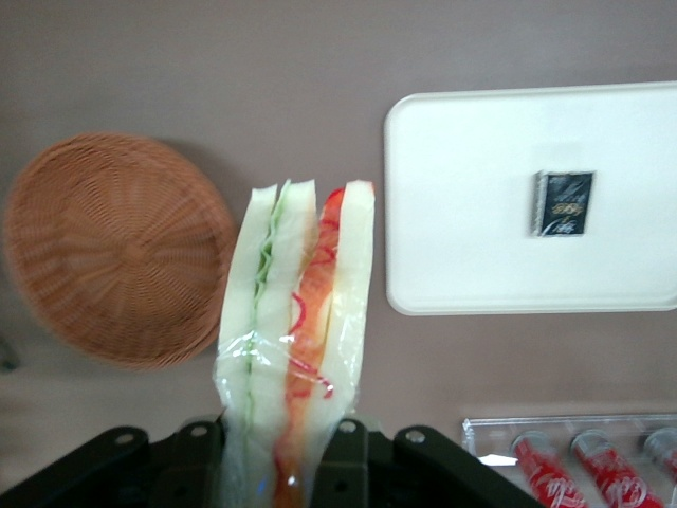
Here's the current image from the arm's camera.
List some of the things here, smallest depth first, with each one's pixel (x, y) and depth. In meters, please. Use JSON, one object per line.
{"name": "small black box", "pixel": [563, 199], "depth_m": 0.468}
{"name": "white tray", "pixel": [460, 168], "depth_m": 0.485}
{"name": "red soda can", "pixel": [618, 483], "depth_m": 0.501}
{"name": "red soda can", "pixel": [548, 481], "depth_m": 0.505}
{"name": "brown wicker basket", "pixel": [120, 245], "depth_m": 0.526}

